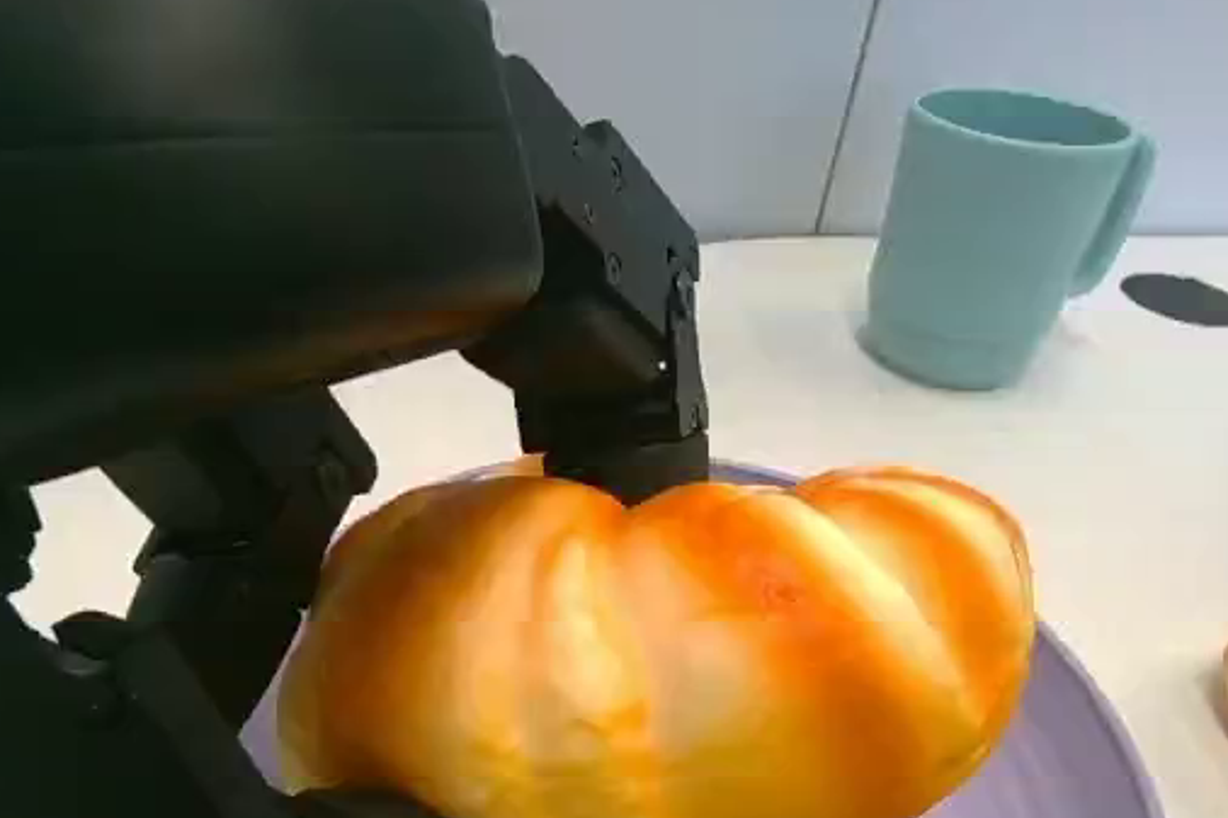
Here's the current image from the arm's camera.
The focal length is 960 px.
Prompt: Tell me the distance from the viewpoint to the teal mug. A rough figure will do.
Response: 0.31 m.

Prompt: I need the width of the teal mug. A rough figure will do.
Response: 0.09 m.

